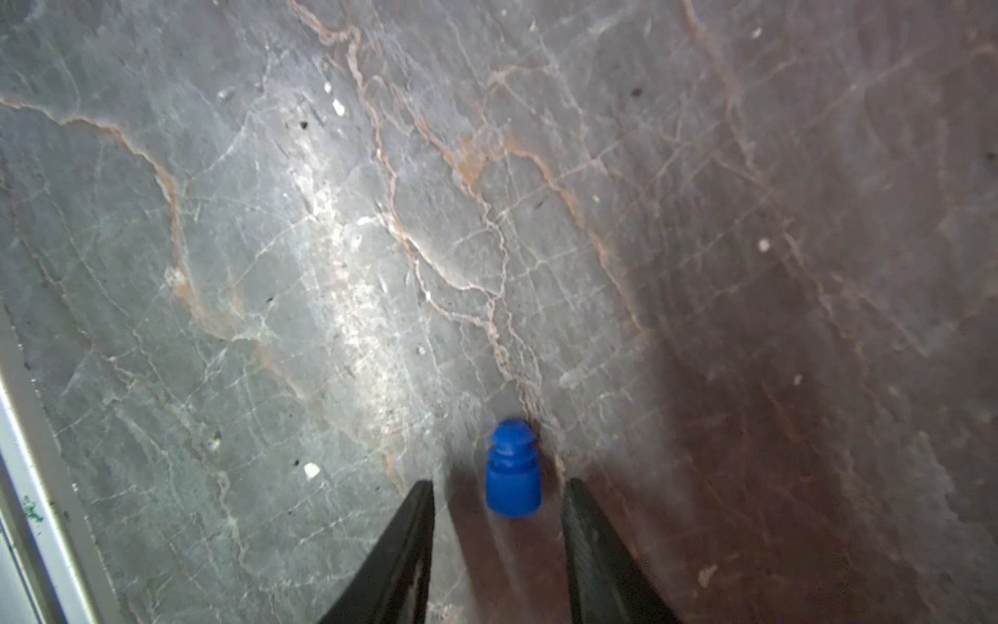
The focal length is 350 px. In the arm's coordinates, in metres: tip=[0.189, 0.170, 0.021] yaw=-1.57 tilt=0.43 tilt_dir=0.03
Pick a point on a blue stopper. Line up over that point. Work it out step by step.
Blue stopper: at (514, 469)
Where the gripper would land: (495, 508)
Offset right in the picture ≈ 0.005 m
Offset up in the picture ≈ 0.010 m
Picture right, in the arm's axes = (cos(yaw), sin(yaw)) = (cos(-1.57), sin(-1.57)) = (0.001, -1.000)
Picture up, in the arm's axes = (-sin(yaw), cos(yaw)) = (1.000, 0.001)
Move = offset right * picture right + offset up * picture up = 0.005 * (0.001, -1.000) + 0.010 * (1.000, 0.001) = (0.010, -0.005) m
Goal = tip + move = (0.189, 0.170) + (0.010, -0.005) = (0.199, 0.165) m
Distance to move = sqrt(0.010^2 + (-0.005)^2) = 0.011 m
Lined up before moving (within 0.02 m)? 0.011 < 0.02, so yes
